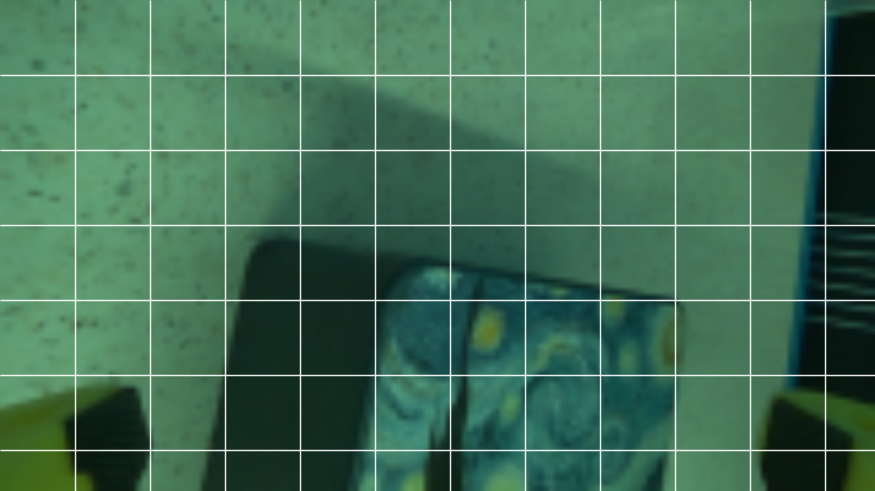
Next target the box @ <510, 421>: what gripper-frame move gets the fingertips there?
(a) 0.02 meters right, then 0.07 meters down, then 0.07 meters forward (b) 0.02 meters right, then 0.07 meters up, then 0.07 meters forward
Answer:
(a) 0.02 meters right, then 0.07 meters down, then 0.07 meters forward
